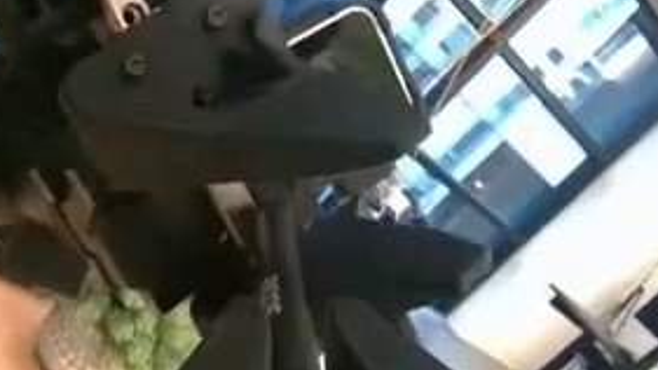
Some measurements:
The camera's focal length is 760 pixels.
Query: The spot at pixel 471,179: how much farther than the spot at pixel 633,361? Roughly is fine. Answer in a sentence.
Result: It's 1.8 m farther away.
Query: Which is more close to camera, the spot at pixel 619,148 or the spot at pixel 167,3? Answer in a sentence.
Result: The spot at pixel 167,3 is closest.
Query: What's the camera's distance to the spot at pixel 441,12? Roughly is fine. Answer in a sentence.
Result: That's 4.2 m.
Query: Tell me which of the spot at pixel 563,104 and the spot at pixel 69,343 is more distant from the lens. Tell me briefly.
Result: The spot at pixel 563,104.
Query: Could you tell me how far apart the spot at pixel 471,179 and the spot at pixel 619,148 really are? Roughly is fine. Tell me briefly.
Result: ~1.0 m
